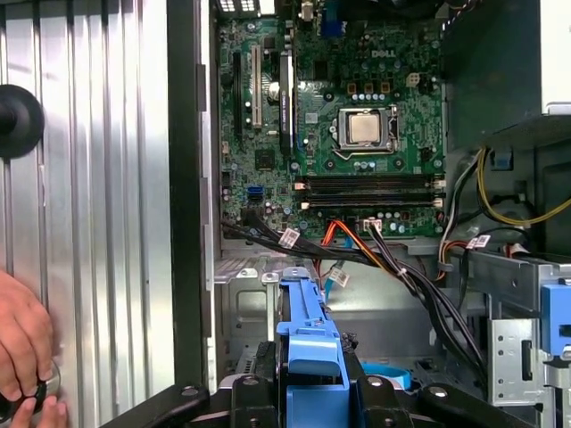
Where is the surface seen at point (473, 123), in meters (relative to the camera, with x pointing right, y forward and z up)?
(0.182, 0.340, 0.092)

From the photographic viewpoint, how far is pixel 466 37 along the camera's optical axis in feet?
1.13

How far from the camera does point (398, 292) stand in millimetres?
406

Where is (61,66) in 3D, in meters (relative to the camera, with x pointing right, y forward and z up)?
(-0.261, 0.406, 0.176)

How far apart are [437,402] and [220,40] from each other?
39.6 cm

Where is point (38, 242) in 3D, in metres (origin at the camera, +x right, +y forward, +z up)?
(-0.287, 0.405, -0.028)

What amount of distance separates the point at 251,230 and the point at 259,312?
109mm

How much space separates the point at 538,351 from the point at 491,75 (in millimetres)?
228

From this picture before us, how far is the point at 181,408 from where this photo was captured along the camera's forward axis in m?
0.10

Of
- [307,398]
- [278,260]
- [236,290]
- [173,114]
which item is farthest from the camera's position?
[236,290]

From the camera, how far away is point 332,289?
40.7 centimetres

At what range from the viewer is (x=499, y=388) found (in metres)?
0.24

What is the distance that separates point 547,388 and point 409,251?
0.574 feet

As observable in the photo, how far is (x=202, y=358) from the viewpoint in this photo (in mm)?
235

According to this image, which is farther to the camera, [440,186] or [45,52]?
[45,52]

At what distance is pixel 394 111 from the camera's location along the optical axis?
385mm

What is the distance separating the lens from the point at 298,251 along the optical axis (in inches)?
12.79

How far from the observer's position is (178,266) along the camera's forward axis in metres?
0.23

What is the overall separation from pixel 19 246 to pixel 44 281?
49mm

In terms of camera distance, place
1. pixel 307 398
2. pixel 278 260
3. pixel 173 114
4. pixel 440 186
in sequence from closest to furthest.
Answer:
pixel 307 398, pixel 173 114, pixel 278 260, pixel 440 186

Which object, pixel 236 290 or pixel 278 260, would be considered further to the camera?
pixel 236 290
